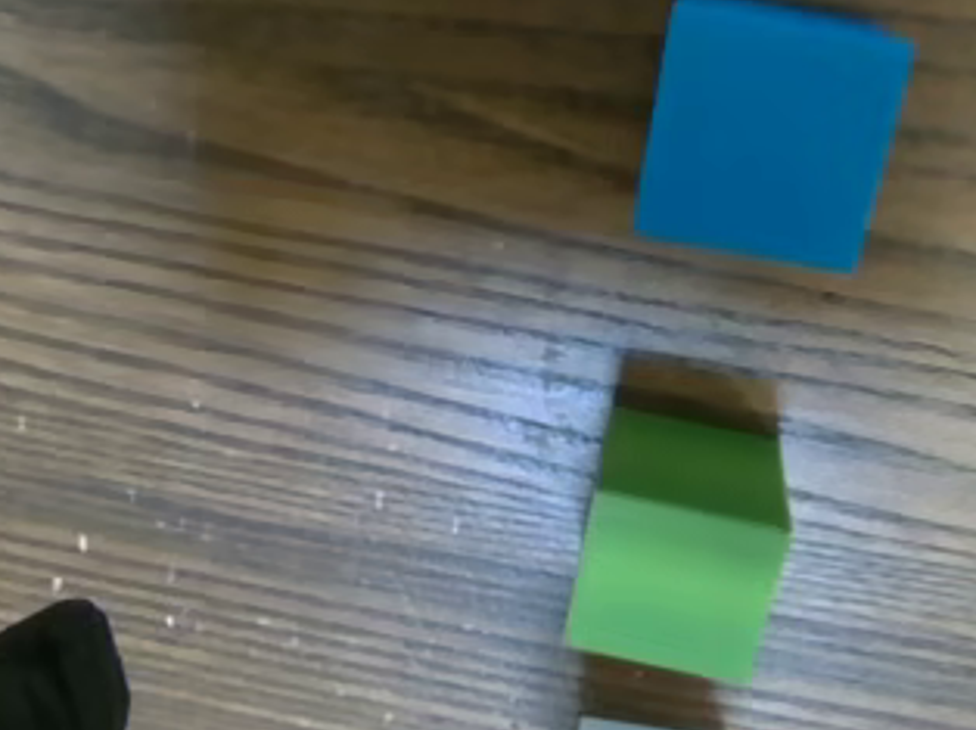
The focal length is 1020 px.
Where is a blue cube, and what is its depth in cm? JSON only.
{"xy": [778, 79], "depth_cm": 10.9}
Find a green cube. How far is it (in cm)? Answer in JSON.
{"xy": [688, 507], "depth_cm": 13.0}
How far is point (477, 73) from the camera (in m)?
0.14
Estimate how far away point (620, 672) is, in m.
0.17
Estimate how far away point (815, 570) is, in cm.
16.1
